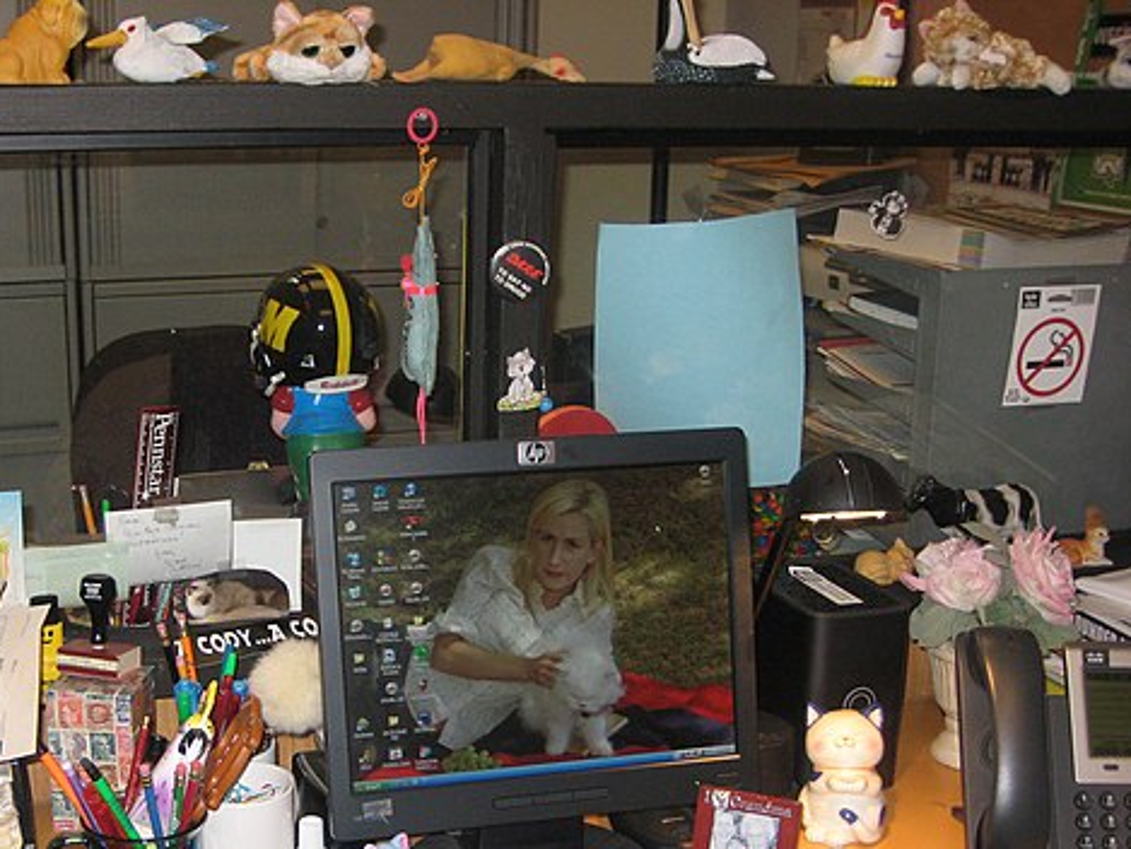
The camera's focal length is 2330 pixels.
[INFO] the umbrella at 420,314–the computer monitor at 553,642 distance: 0.42 metres
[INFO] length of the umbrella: 0.21 metres
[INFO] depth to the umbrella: 2.28 metres
